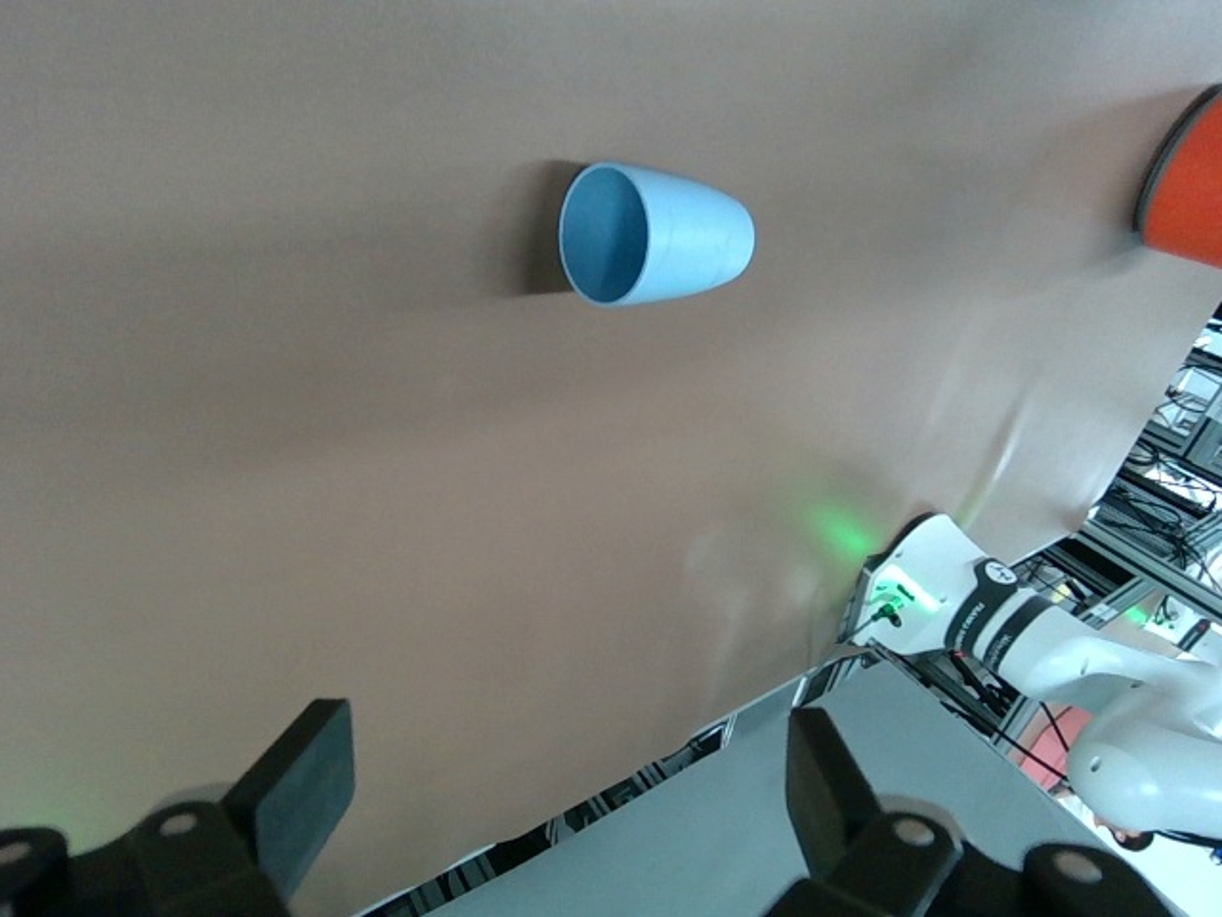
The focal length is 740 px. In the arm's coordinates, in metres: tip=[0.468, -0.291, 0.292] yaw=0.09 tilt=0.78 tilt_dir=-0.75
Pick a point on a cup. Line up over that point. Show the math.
Cup: at (655, 234)
Going straight down, the gripper lands at: (262, 298)
Offset right in the image ≈ 0.187 m
Offset up in the image ≈ 0.013 m
Image right, in the arm's axes = (cos(yaw), sin(yaw)) = (cos(0.09), sin(0.09)) = (0.996, 0.090)
Image up, in the arm's axes = (-sin(yaw), cos(yaw)) = (-0.090, 0.996)
Move = offset right × image right + offset up × image up = 0.187 × (0.996, 0.090) + 0.013 × (-0.090, 0.996) = (0.185, 0.030) m
Goal = tip + move = (0.468, -0.291) + (0.185, 0.030) = (0.653, -0.261) m
Distance to move = √(0.185² + 0.030²) = 0.187 m
Already lined up (within 0.02 m)? 0.187 ≥ 0.02, so no
